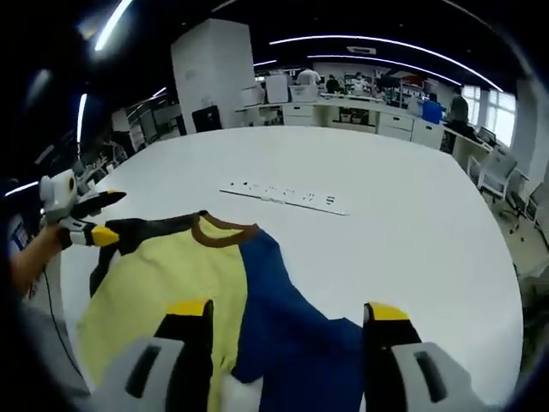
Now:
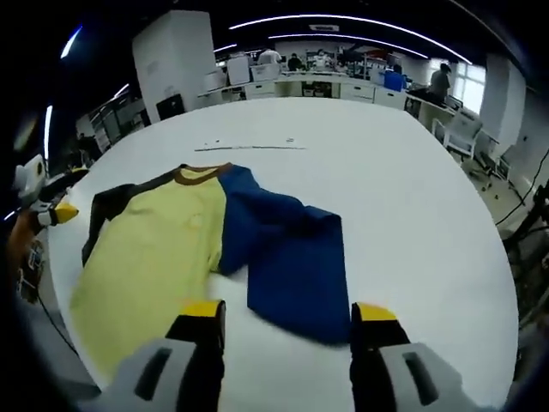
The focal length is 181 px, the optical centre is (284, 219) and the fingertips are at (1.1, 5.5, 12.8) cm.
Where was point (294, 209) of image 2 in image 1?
[317, 326]
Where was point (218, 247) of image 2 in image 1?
[233, 351]
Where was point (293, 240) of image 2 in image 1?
[316, 360]
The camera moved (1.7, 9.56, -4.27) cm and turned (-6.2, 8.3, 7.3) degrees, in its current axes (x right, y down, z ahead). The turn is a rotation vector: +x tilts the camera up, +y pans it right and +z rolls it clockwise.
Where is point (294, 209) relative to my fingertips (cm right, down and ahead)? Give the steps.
Same point in image 1: (317, 326)
Lens distortion: too large to triangulate
Depth ≈ 19.4 cm
Right of the camera = (x - centre x) * depth / focal length = (294 - 284) * 19.4 / 181 = 1.1 cm
Down from the camera = (y - centre y) * depth / focal length = (209 - 219) * 19.4 / 181 = -1.1 cm
Offset = (right, down, depth) - fingertips = (1.1, -1.1, 19.4) - (1.1, 5.5, 12.8) = (0.0, -6.6, 6.6) cm
Would the fingertips close on that exact spot? no
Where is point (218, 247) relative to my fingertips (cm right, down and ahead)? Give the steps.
Same point in image 1: (233, 351)
Lens distortion: too large to triangulate
Depth ≈ 19.7 cm
Right of the camera ≈ -7.6 cm
Down from the camera ≈ 3.2 cm
Offset = (right, down, depth) - fingertips = (-7.6, 3.2, 19.7) - (1.1, 5.5, 12.8) = (-8.7, -2.3, 6.9) cm
Would the fingertips close on that exact spot? no
